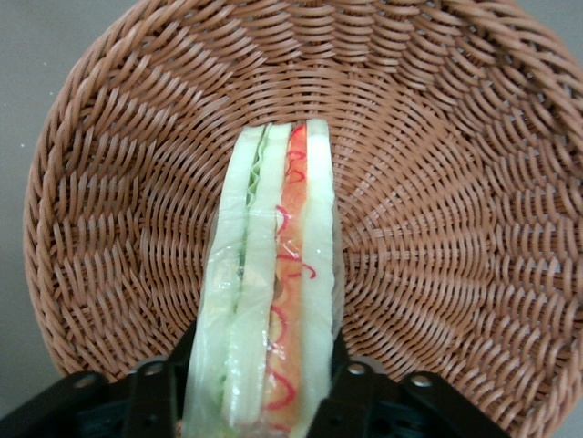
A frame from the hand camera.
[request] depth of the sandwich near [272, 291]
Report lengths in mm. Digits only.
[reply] 134
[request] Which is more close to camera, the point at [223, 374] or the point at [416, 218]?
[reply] point at [223, 374]
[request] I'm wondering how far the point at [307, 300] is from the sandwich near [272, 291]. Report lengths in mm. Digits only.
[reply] 14
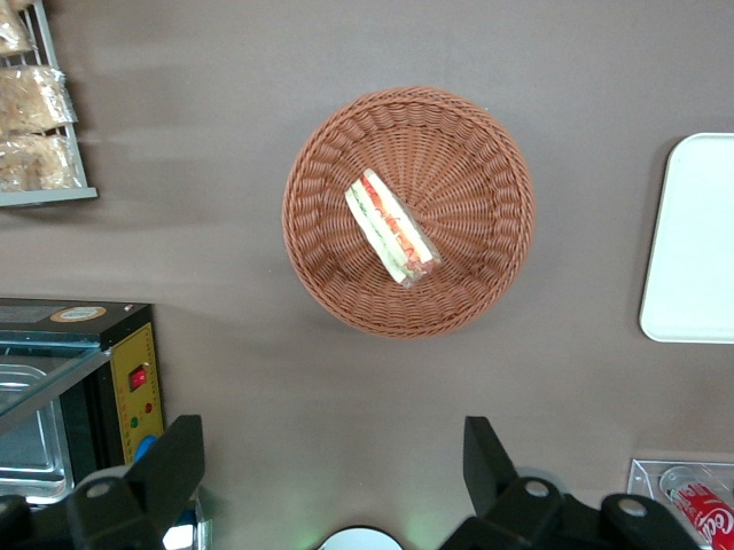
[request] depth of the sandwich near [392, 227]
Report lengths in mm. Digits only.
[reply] 481
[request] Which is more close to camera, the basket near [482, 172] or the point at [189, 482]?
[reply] point at [189, 482]
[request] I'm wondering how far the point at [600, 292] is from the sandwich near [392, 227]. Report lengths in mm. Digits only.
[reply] 308
